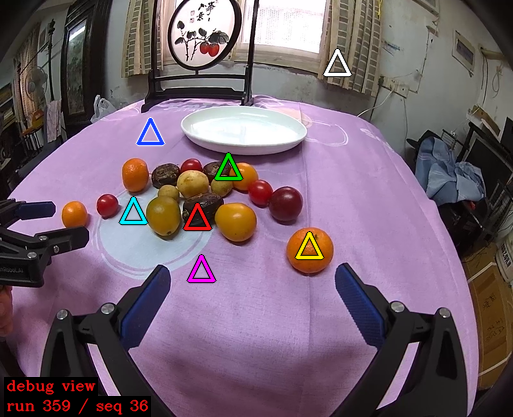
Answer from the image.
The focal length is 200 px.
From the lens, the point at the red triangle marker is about 7.6 in away.
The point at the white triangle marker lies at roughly 26.5 in from the camera.
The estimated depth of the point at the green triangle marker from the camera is 10.4 in.
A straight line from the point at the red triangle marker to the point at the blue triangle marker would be 12.4 in long.
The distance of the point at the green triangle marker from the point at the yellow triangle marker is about 6.2 in.
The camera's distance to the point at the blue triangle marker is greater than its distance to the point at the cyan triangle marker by 6.5 in.
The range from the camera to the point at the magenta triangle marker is 6.8 in.
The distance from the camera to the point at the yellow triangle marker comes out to 6.5 in.
